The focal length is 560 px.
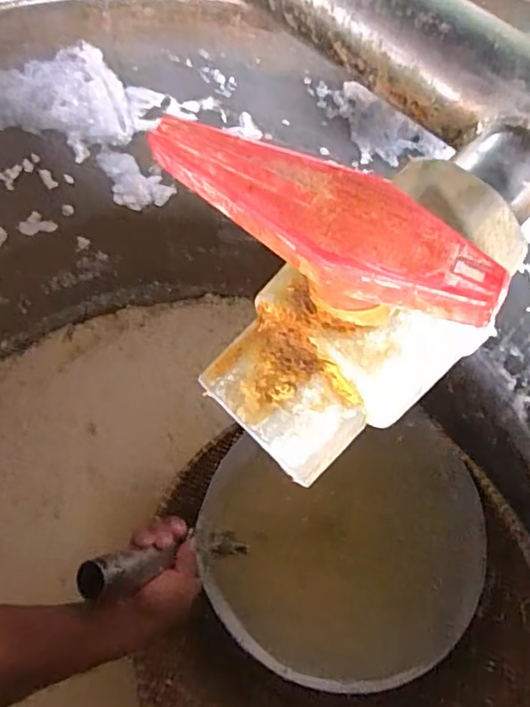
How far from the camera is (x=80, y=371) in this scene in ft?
2.54

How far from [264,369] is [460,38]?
7.78 inches

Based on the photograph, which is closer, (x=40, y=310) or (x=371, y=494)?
(x=371, y=494)

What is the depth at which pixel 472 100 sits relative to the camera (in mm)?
286

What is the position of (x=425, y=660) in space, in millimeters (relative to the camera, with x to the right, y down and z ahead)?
(168, 320, 593)

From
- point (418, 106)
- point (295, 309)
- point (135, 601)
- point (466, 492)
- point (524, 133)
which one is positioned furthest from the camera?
point (466, 492)

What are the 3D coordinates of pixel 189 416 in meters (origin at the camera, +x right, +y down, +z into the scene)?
(-0.100, 0.082, 0.740)

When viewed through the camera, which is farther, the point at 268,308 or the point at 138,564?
the point at 138,564

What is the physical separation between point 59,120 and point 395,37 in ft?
1.10

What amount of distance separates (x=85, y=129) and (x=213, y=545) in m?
0.45

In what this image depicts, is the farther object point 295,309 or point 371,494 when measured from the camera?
point 371,494

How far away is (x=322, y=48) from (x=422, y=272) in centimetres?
21.7

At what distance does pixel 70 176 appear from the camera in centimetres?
57.4

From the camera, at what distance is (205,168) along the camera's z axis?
20.7cm

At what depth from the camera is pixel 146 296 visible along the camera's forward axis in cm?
80.9

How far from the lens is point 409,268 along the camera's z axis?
0.588 ft

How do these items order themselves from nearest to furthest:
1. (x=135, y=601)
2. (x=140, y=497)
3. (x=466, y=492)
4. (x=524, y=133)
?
(x=524, y=133) < (x=135, y=601) < (x=466, y=492) < (x=140, y=497)

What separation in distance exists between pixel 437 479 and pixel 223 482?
239 millimetres

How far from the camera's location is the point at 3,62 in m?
0.45

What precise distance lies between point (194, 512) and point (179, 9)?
492 mm

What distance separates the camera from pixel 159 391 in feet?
2.48

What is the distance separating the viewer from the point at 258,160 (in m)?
0.20

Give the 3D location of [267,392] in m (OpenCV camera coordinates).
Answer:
(0.001, 0.017, 0.240)
